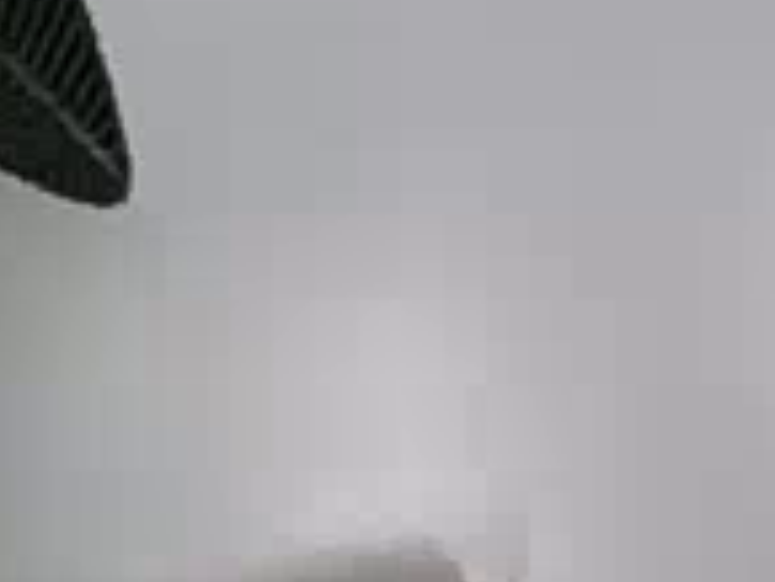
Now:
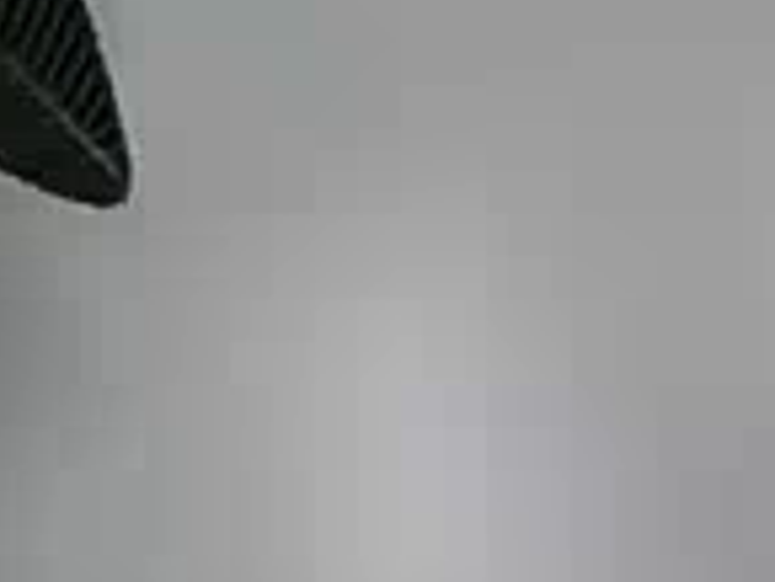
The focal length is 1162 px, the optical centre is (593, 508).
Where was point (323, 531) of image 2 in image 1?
[259, 560]
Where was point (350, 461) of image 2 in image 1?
[284, 495]
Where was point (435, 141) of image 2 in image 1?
[359, 197]
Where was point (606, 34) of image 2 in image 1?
[525, 95]
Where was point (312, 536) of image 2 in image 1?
[249, 565]
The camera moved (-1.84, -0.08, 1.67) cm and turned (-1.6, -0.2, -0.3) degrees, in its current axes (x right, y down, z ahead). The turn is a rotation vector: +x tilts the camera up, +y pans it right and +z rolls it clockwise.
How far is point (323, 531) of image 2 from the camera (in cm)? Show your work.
In image 1: (259, 560)
Lens distortion: small
With the camera's turn undone = (259, 560) rotated by (1.6, 0.2, 0.3) degrees = (263, 526)
Disparity in x = 263 - 323 = -60 px
Pixels from centre = 263 - 593 = -330 px
Depth = (focal length * move right - pixels from centre * move ahead) / disparity = (1162 * (-1.84) - (-330) * 1.67) / (-60) = (-2138.08 - (-551.1)) / (-60) = -1586.98 / (-60) = 26.4 cm
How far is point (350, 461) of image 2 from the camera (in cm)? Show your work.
In image 1: (284, 495)
Lens distortion: small
With the camera's turn undone = (284, 495) rotated by (1.6, 0.2, 0.3) degrees = (288, 461)
Disparity in x = 288 - 350 = -62 px
Pixels from centre = 288 - 593 = -305 px
Depth = (focal length * move right - pixels from centre * move ahead) / disparity = (1162 * (-1.84) - (-305) * 1.67) / (-62) = (-2138.08 - (-509.35)) / (-62) = -1628.73 / (-62) = 26.3 cm
